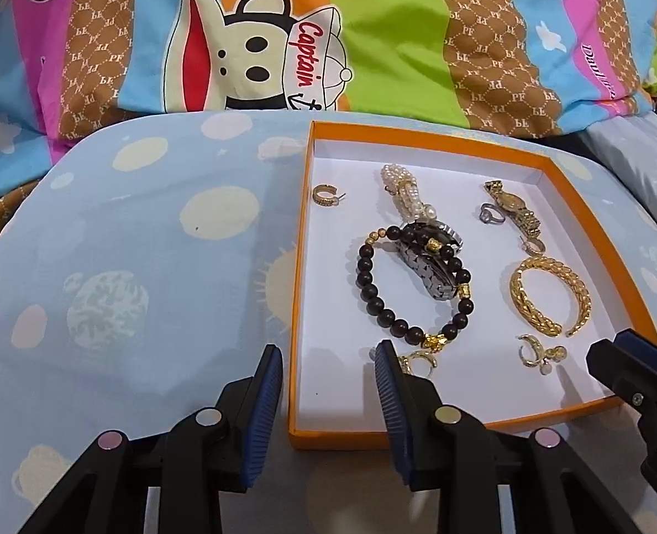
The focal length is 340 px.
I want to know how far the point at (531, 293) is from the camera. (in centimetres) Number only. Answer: 17.8
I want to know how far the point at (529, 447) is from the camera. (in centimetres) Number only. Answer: 6.3
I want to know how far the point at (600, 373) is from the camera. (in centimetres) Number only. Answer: 11.4
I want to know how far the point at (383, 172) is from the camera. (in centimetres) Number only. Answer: 23.5
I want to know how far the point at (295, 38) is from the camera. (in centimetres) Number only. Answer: 32.5
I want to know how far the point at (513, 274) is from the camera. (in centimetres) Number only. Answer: 18.6
